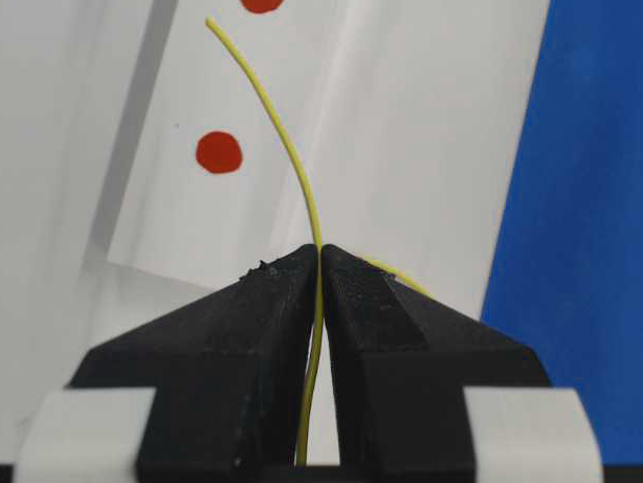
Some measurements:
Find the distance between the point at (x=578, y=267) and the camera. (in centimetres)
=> 27.7
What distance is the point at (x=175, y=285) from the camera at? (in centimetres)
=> 25.5
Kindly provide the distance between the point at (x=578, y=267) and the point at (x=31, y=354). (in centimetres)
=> 21.9
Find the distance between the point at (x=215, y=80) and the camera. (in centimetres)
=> 24.1
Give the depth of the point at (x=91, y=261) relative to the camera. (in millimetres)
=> 253
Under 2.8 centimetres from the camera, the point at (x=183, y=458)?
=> no
